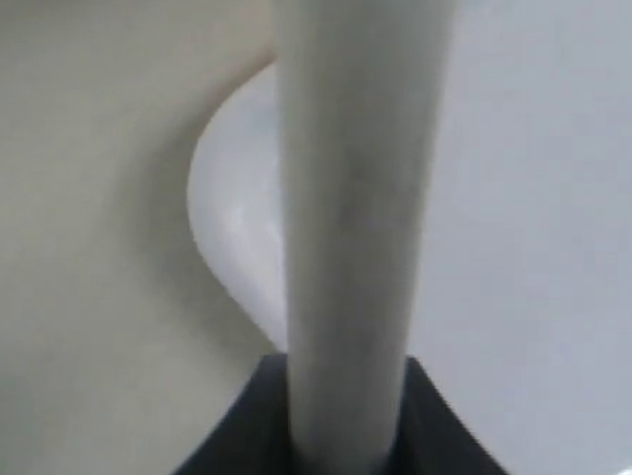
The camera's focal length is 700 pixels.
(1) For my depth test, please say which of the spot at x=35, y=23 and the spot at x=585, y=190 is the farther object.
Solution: The spot at x=585, y=190, by depth.
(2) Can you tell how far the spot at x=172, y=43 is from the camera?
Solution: About 153 millimeters from the camera.
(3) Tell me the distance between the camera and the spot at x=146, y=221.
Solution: The camera is 169 millimeters from the spot at x=146, y=221.
